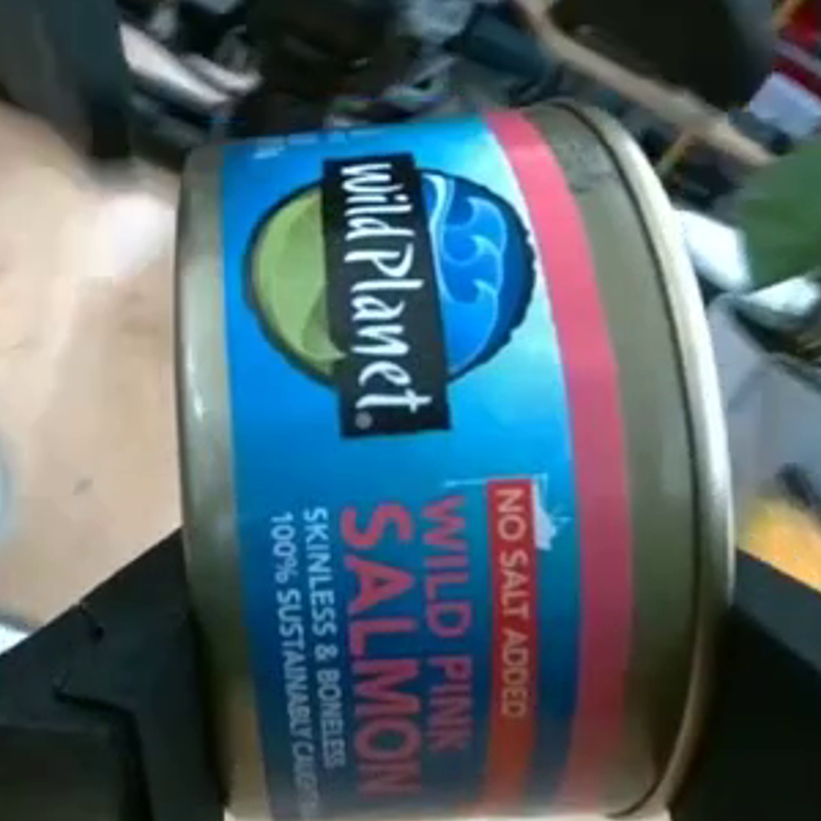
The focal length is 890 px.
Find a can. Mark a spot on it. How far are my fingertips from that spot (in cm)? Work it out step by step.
Where the fingertips would meet: pixel (423, 526), depth ≈ 10.9 cm
Can: pixel (458, 526), depth ≈ 7.1 cm
Ahead = object depth - fingertip depth = 7.1 - 10.9 = -3.8 cm
Right of the fingertips ≈ -0.1 cm
Down from the fingertips ≈ -0.6 cm
Straight-line distance = √(ahead² + right² + down²) = √((-3.8)² + (-0.1)² + (-0.6)²) = 3.8 cm
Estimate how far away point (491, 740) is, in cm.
7.7
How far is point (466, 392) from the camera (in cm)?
7.3
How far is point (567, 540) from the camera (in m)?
0.07
